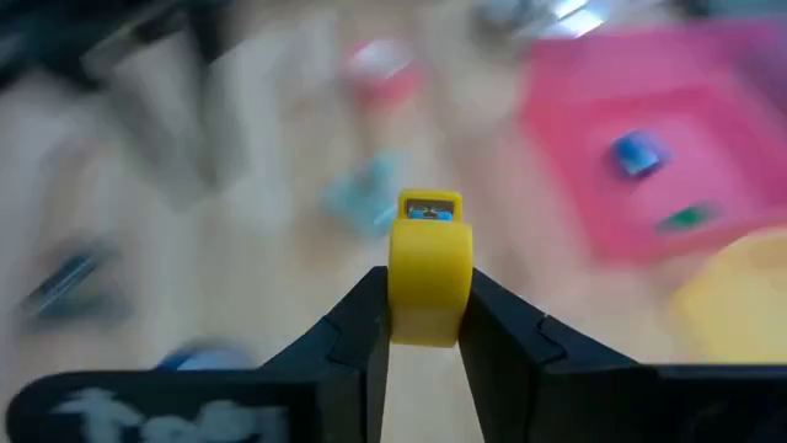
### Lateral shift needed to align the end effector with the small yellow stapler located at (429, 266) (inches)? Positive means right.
-0.1

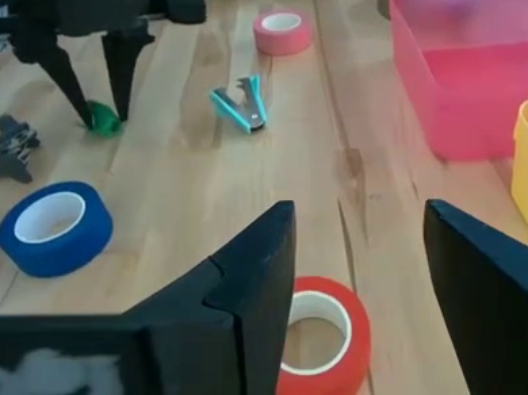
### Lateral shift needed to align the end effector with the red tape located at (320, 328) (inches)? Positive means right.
-0.6

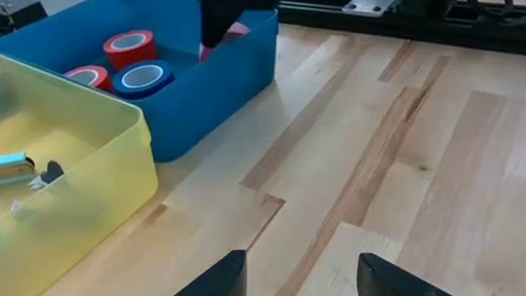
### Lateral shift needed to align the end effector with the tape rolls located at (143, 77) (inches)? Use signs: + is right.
-5.5

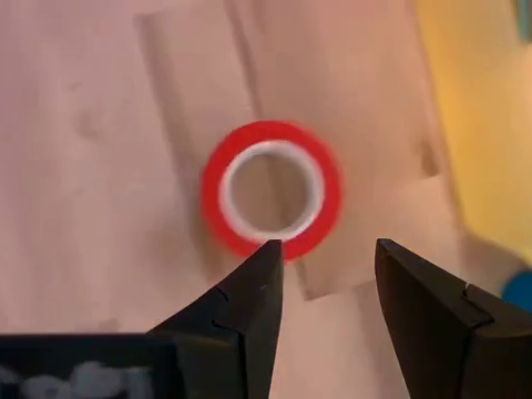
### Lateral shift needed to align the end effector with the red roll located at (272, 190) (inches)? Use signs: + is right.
-1.0

